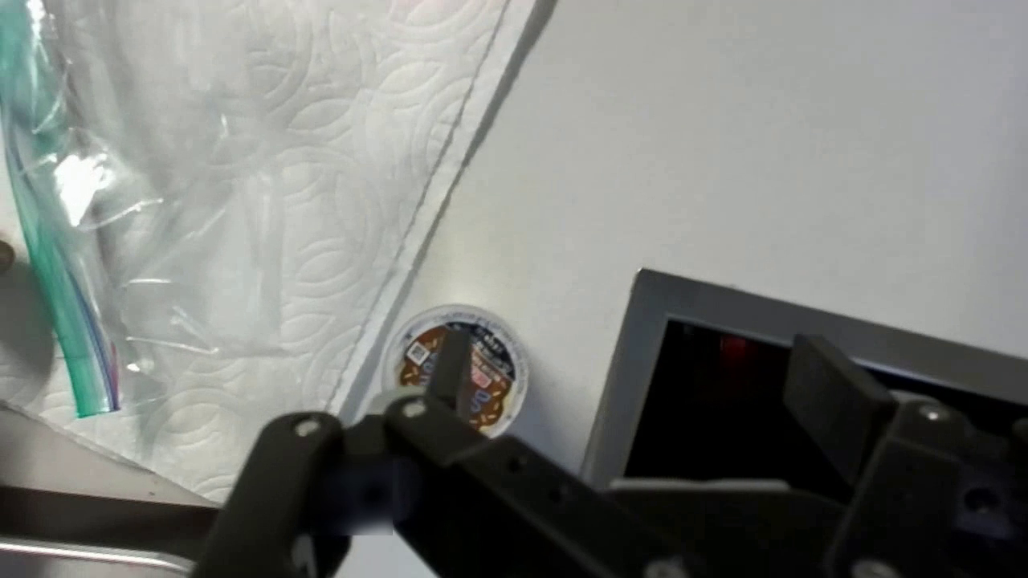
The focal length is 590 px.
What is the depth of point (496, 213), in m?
0.233
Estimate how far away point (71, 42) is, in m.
0.222
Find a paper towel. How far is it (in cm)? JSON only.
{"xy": [376, 71], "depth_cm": 22.3}
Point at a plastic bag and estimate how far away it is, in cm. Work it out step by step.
Location: (140, 165)
Edges: (19, 214), (263, 151)
Size in the image = sqrt((263 - 19)^2 + (214 - 151)^2) = 252 px
Physical size ≈ 9.1 cm
Depth = focal length * physical size / size in the image = 590 * 9.1 / 252 = 21.3 cm
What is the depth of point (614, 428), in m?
0.245
